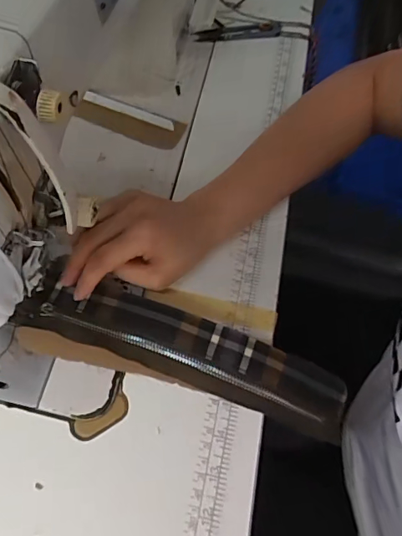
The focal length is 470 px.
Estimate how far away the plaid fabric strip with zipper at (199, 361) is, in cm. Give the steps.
Opposite edges: (25, 297), (341, 428)
Actual span ≈ 26.4 cm
Span in the image = √((341 − 25)² + (428 − 297)²) = 342 px
Distance from the camera = focal length × actual span ÷ span in the image = 470 × 26.4 ÷ 342 = 36.3 cm
